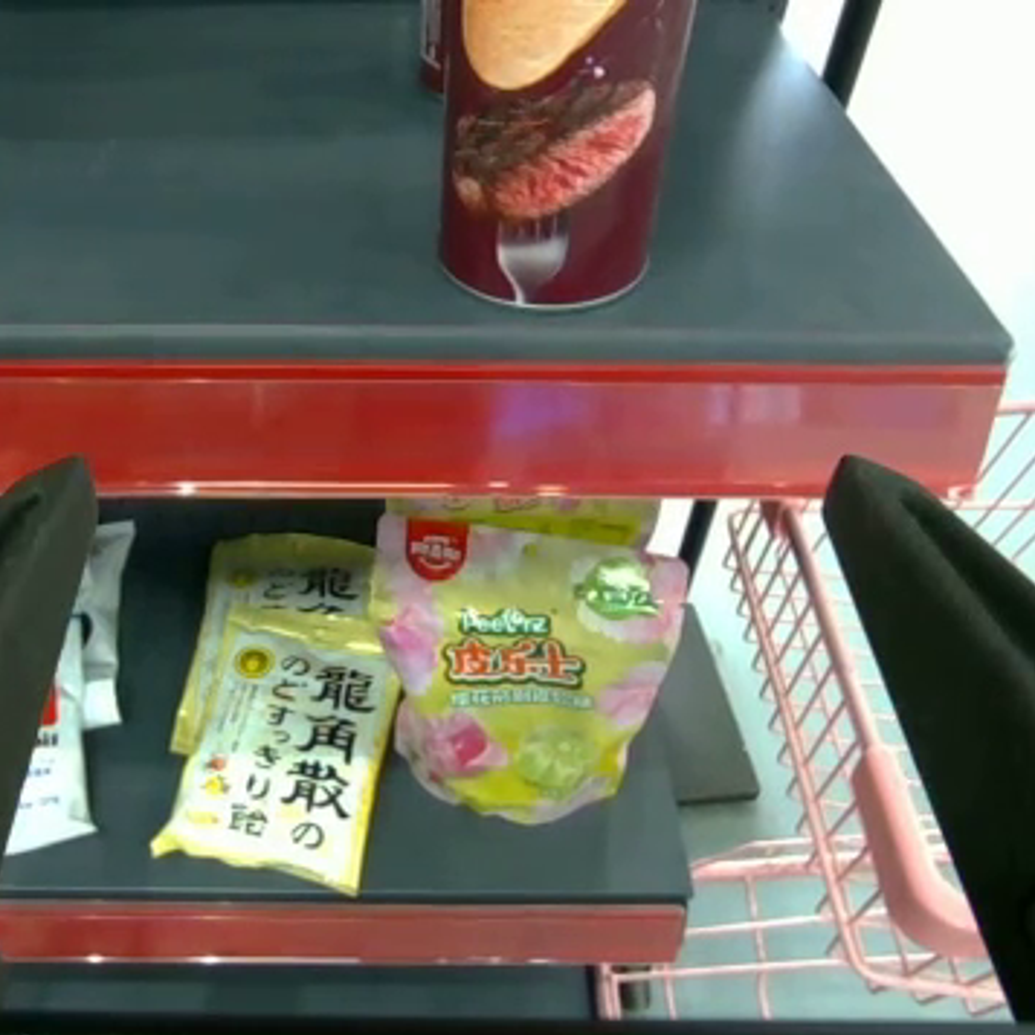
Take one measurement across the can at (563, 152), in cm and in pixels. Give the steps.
Physical size ≈ 5.9 cm
Edge pixels: (445, 151), (666, 154)
Size in the image = √((666 - 445)² + (154 - 151)²) = 221 px
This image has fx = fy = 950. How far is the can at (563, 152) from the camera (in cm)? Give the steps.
Depth = focal length · physical size / size in the image = 950 · 5.9 / 221 = 25.4 cm
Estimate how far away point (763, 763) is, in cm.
123.0
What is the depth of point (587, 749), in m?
0.561
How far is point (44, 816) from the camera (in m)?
0.595
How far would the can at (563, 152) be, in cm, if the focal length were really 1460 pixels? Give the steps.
Depth = focal length · physical size / size in the image = 1460 · 5.9 / 221 = 39.0 cm
